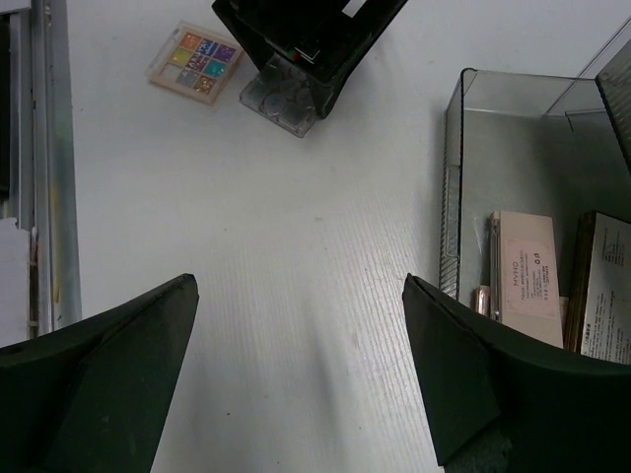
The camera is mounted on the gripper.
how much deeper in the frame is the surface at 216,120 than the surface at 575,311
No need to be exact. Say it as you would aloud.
Eight centimetres.

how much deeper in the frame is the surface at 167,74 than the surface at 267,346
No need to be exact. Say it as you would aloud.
Seven centimetres.

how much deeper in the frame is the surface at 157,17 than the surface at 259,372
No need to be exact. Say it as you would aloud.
Ten centimetres.

